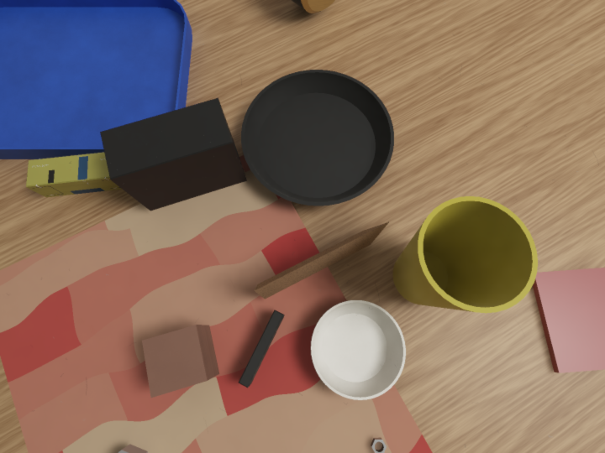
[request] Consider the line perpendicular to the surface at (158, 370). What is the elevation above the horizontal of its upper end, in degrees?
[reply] 90 degrees
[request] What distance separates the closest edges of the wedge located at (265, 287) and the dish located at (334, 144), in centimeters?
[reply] 2.8 centimetres
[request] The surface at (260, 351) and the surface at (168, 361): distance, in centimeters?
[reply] 6.5 centimetres
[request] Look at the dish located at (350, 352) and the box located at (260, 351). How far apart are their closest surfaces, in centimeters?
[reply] 2.6 centimetres
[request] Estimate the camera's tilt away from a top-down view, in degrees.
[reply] 16 degrees
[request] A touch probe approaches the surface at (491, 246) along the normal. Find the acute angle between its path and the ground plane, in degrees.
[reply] 6 degrees
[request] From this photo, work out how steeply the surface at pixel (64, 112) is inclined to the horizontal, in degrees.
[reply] 0 degrees
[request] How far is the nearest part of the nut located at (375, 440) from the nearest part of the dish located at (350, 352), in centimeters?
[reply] 3.4 centimetres
